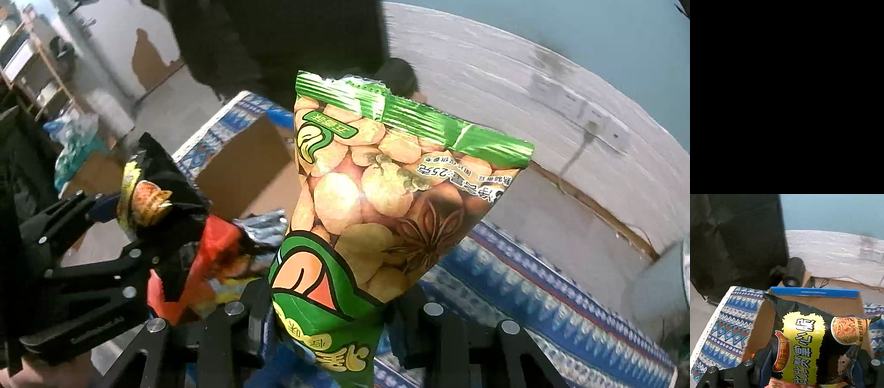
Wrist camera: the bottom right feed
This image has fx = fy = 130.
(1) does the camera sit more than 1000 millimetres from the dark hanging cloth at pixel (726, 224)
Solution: nope
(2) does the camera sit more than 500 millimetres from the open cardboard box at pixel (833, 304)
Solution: nope
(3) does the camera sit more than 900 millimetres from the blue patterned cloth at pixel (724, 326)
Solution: nope
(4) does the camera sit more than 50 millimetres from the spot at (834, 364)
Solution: yep
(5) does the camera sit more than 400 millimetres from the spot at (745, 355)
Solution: nope
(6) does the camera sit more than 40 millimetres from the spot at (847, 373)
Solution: yep
